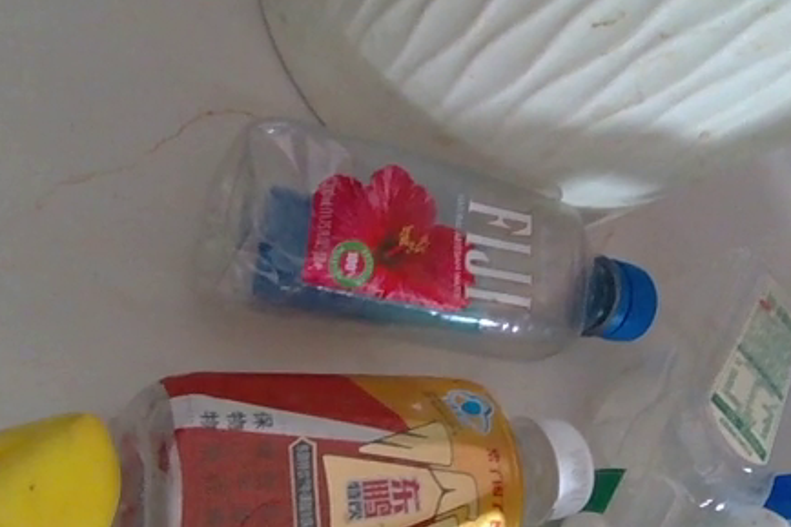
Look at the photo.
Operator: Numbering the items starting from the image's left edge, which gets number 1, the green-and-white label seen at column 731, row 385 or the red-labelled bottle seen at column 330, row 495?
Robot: the red-labelled bottle
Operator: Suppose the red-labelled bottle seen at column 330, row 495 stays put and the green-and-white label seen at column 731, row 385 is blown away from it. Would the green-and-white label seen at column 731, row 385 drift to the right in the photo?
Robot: yes
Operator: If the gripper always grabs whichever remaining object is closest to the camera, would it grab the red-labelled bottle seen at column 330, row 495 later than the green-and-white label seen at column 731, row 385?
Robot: no
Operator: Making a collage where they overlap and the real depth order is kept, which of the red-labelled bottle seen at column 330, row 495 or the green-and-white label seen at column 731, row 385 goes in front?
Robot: the red-labelled bottle
